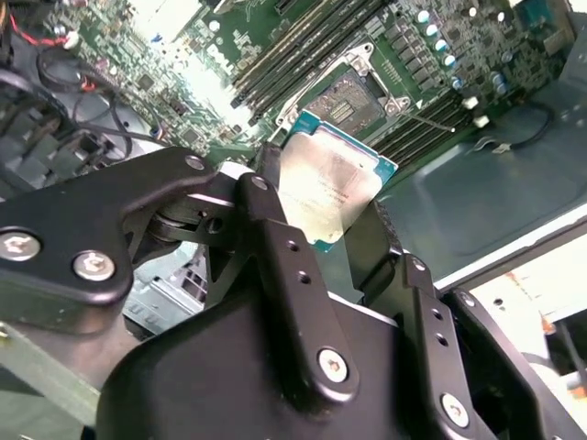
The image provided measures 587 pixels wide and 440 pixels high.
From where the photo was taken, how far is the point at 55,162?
0.28 metres

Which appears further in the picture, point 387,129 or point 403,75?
point 387,129

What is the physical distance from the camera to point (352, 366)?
0.221 ft

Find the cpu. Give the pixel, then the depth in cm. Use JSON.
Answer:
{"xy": [331, 187], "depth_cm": 15.1}

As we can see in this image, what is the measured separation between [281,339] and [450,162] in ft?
1.01

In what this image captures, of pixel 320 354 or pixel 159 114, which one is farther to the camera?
pixel 159 114

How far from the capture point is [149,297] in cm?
34.2

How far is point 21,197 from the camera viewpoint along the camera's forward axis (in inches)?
2.75

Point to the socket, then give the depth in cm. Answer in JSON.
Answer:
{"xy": [353, 97], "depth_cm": 31.2}

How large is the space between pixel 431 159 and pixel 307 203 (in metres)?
0.23

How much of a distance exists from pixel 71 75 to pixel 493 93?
362 mm

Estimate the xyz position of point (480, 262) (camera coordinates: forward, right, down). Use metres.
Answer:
(0.217, 0.113, 0.027)

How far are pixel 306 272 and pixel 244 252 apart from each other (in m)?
0.02

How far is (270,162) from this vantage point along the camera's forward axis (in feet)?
0.45

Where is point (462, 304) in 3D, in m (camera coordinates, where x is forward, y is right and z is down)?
(0.114, 0.054, 0.028)

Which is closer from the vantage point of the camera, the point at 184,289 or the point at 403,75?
the point at 403,75

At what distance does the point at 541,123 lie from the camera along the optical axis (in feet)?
0.90

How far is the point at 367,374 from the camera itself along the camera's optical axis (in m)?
0.08

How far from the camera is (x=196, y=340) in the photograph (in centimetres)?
6.5
